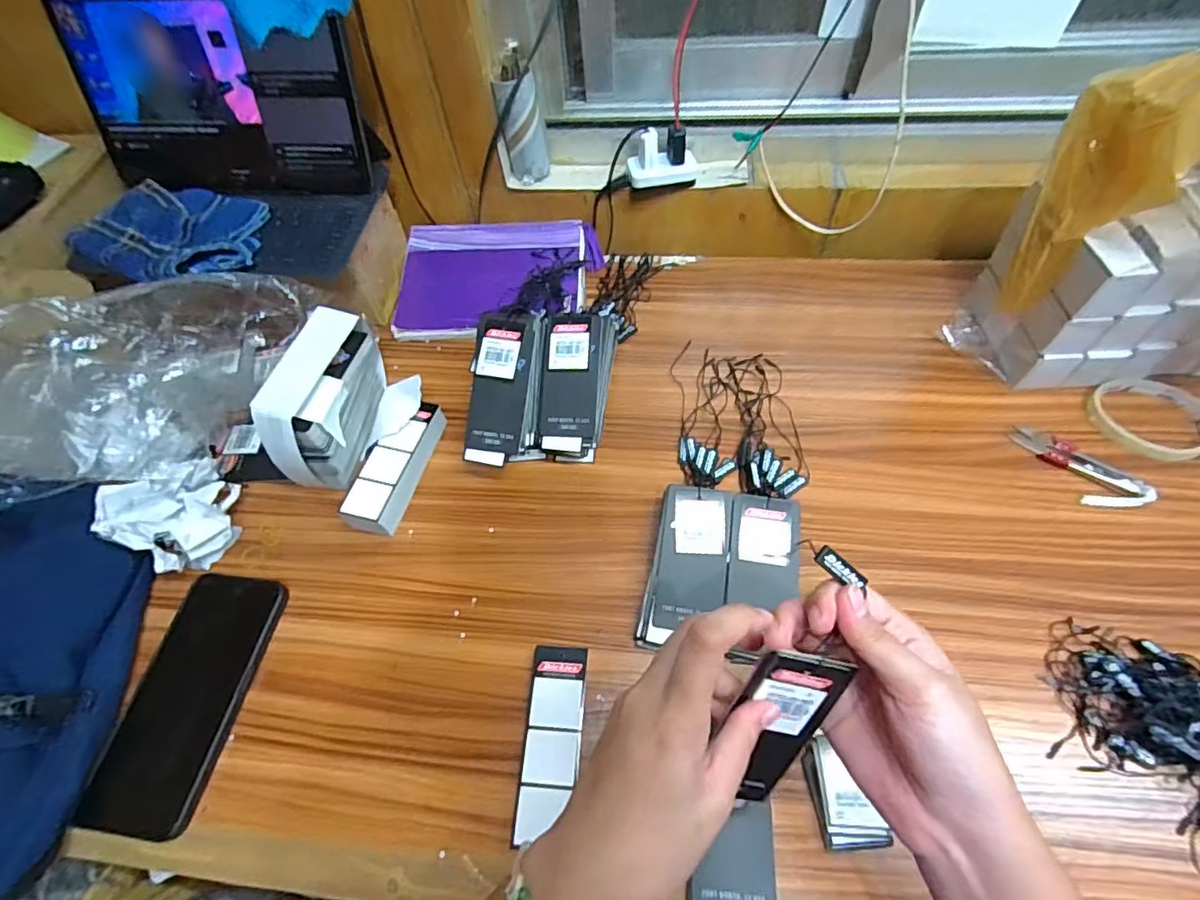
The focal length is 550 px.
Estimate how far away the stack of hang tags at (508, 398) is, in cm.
49.0
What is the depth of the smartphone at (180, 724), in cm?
40.1
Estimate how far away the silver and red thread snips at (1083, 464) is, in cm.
45.5
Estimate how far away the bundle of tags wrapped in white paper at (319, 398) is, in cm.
48.5
